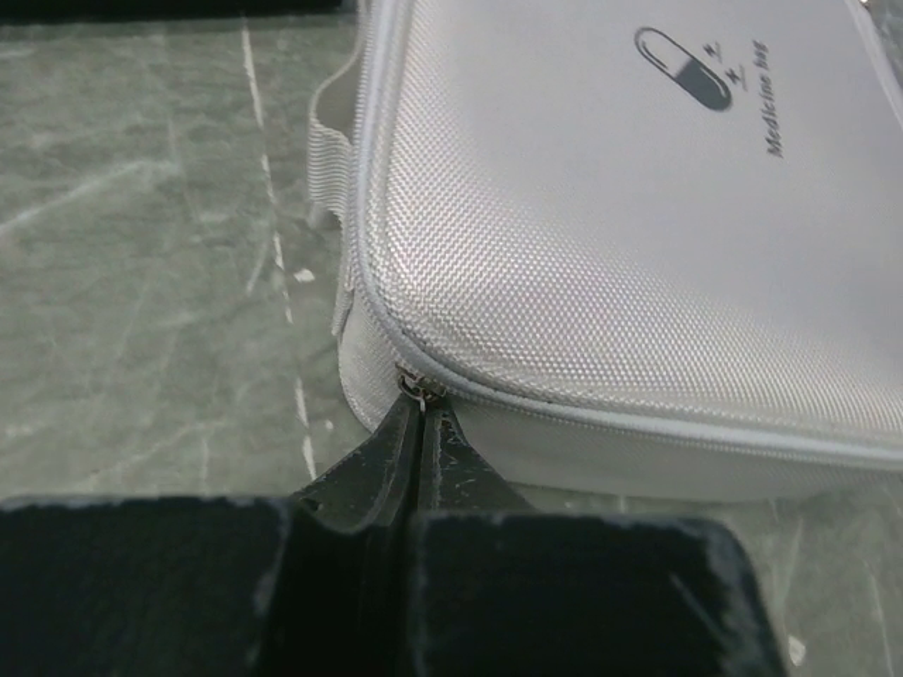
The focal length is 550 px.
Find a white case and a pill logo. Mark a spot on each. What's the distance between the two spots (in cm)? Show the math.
White case: pixel (618, 212), depth ≈ 14.8 cm
Pill logo: pixel (659, 50), depth ≈ 18.4 cm
Difference in the image plane ≈ 6.8 cm
Depth difference = 18.4 - 14.8 = 3.6 cm
Distance = √(difference in the image plane² + depth difference²) = √(6.8² + 3.6²) = 7.7 cm
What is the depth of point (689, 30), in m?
0.194
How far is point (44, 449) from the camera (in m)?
0.168
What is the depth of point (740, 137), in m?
0.180
